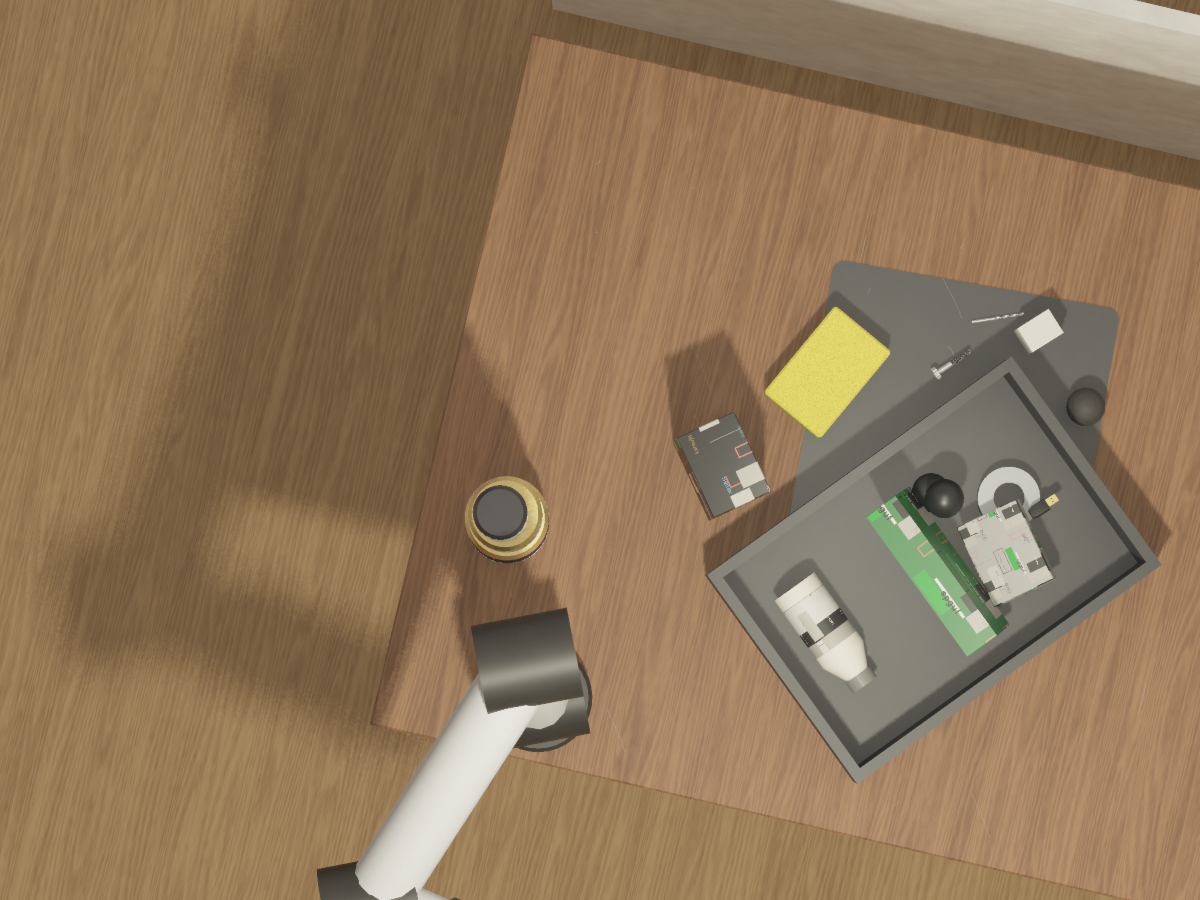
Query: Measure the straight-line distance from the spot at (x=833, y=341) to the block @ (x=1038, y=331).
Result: 0.21 m
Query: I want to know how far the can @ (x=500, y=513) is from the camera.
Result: 4.75 m
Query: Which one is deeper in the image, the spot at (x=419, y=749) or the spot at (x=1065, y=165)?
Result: the spot at (x=419, y=749)
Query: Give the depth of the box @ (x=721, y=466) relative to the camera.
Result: 4.90 m
